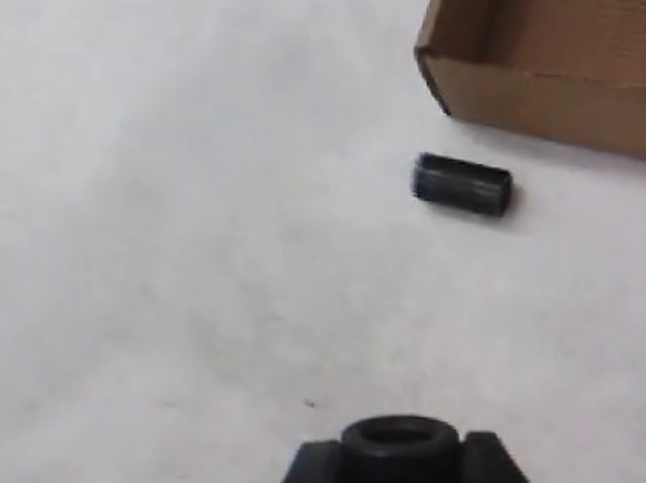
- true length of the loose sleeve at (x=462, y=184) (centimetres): 3.8
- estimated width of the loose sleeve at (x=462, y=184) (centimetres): 1.8
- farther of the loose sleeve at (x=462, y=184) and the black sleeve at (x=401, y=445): loose sleeve
